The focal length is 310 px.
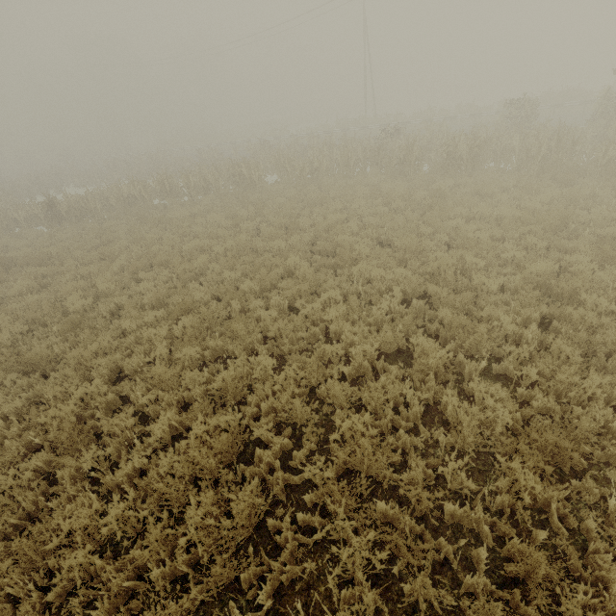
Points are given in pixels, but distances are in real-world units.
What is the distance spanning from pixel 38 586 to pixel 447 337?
22.7 ft

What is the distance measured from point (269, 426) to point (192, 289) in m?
5.52

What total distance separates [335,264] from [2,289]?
11.8 meters

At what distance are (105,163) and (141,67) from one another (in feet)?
110

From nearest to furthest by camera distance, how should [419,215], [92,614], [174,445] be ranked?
[92,614]
[174,445]
[419,215]

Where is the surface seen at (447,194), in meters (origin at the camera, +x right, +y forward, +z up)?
(5.55, 12.30, 4.52)

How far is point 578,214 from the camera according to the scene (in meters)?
9.14

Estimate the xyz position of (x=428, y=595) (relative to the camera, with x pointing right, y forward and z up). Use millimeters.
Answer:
(1199, 3057, -2851)

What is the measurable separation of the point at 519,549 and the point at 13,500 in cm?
677

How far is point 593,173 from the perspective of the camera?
12172 millimetres

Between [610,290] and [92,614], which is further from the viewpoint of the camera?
[610,290]

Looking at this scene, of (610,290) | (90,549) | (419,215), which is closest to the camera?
(90,549)

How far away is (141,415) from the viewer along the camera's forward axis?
223 inches

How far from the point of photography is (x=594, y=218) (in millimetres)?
8750

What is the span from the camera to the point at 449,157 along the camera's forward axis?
14.8m

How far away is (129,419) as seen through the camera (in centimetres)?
486

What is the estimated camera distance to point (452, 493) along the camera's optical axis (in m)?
3.93

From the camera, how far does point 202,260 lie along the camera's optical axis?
9805 mm

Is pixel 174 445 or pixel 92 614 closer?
pixel 92 614

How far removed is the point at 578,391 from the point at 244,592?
16.8 feet

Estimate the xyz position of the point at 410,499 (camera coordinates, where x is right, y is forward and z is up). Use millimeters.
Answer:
(1221, 3668, -2275)

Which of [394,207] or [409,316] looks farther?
[394,207]

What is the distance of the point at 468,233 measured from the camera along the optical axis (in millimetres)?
8883
